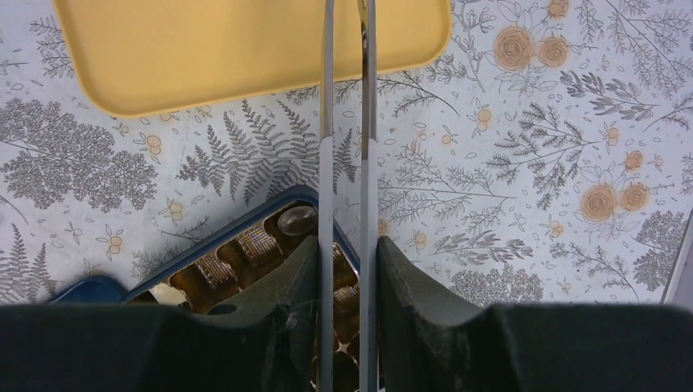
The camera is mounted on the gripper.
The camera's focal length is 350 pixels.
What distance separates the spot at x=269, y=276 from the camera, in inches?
3.8
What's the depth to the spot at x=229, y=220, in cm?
32.1
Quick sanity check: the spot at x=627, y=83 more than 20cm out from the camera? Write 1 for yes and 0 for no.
1
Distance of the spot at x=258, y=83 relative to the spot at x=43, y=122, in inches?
7.0
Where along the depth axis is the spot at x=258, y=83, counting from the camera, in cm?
30.1
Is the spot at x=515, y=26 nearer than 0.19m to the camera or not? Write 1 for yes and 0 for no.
0
